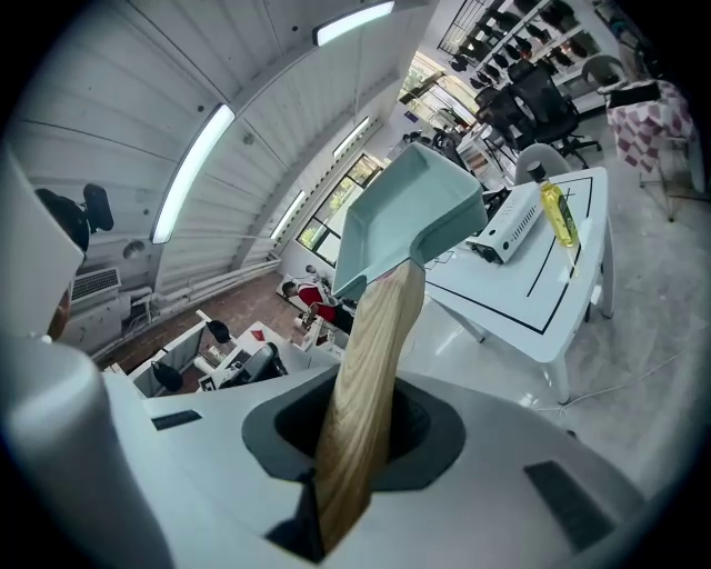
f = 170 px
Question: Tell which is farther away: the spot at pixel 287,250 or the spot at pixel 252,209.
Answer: the spot at pixel 287,250

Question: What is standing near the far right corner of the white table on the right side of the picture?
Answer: It is a clear bottle of yellow liquid with a dark cap.

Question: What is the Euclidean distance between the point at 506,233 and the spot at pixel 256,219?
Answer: approximately 3.7m

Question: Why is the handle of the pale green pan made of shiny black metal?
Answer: The handle isn't shiny black metal; it has a light brown wood-grain look.

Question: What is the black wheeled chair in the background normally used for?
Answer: It is normally used for sitting at a desk while working.

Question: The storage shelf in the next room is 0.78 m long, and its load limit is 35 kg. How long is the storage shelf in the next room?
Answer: 0.78 m

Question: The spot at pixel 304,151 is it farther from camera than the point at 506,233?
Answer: yes

